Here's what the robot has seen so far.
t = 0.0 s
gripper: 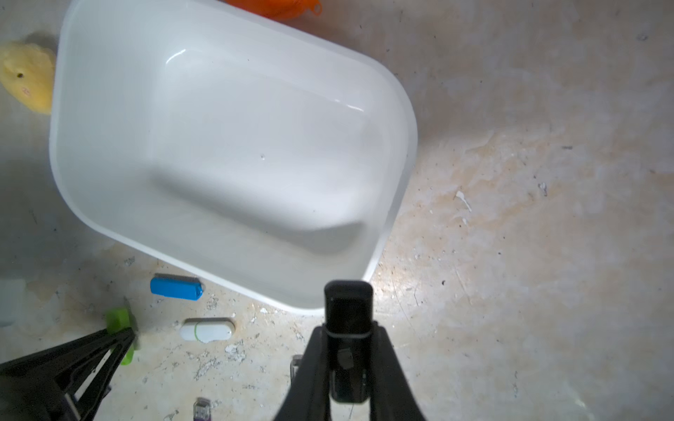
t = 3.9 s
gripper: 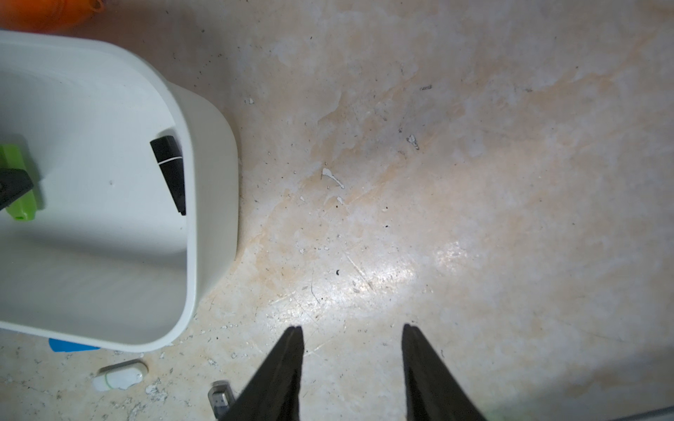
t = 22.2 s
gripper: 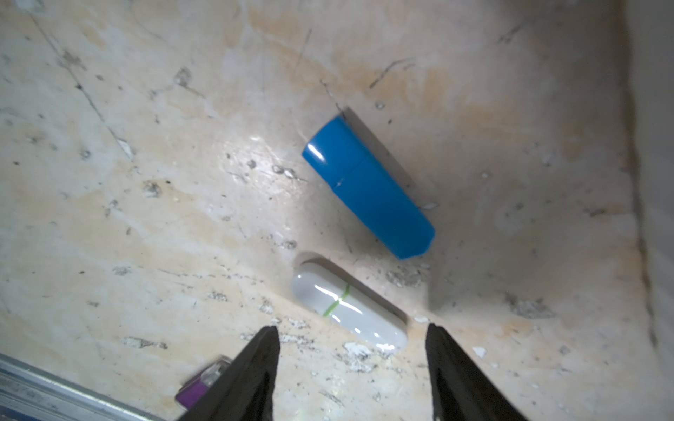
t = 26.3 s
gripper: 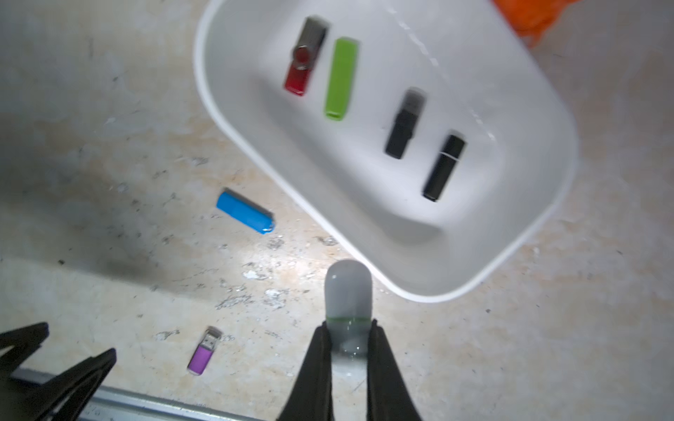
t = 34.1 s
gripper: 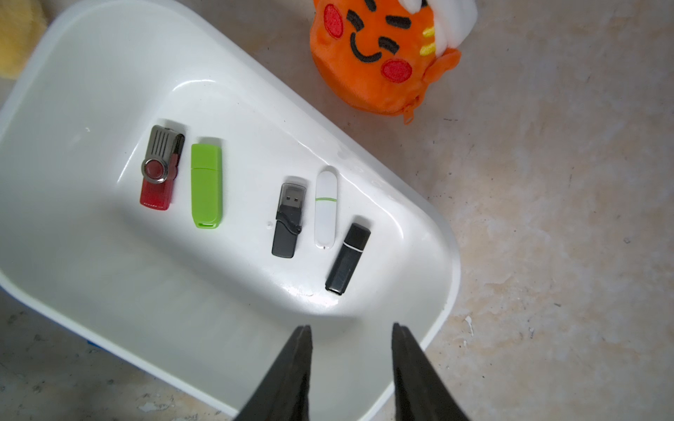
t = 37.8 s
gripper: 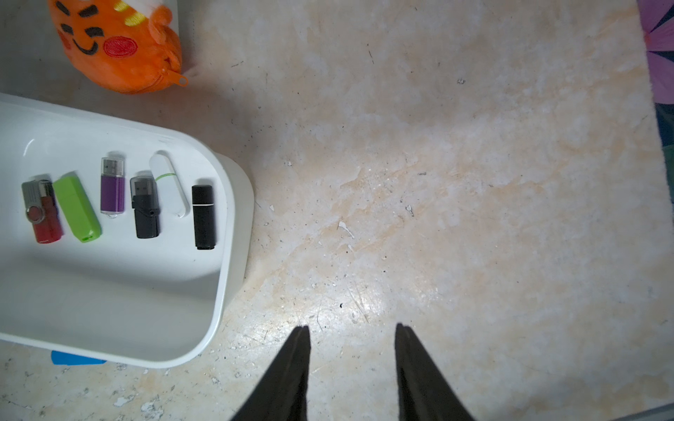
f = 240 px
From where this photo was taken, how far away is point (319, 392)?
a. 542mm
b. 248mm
b
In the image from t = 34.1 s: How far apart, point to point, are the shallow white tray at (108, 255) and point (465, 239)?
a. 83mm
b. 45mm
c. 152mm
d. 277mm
d
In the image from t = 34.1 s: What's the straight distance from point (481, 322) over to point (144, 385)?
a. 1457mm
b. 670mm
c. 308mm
c
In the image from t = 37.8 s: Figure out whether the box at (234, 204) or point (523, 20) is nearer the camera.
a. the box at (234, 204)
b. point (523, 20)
a
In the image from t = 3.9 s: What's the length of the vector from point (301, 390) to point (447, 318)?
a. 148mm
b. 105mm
a
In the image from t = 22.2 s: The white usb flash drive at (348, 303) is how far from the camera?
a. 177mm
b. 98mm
b
